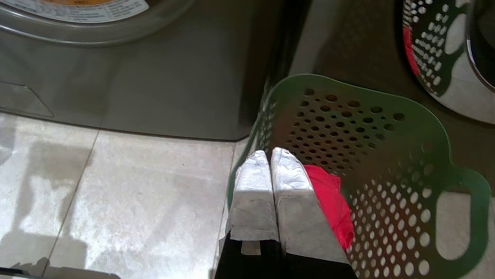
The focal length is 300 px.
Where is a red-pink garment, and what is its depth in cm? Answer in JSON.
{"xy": [331, 203], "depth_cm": 69.6}
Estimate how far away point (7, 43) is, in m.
0.499
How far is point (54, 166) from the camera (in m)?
0.709
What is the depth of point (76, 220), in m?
0.670
